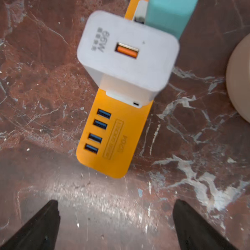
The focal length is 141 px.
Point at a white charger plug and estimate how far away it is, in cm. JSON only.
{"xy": [128, 51], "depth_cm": 7.4}
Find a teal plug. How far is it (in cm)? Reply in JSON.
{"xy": [170, 15], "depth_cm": 8.0}
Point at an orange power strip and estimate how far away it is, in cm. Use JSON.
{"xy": [111, 138], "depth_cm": 12.5}
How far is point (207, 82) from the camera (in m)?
0.15
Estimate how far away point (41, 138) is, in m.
0.16
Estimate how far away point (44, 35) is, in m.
0.16
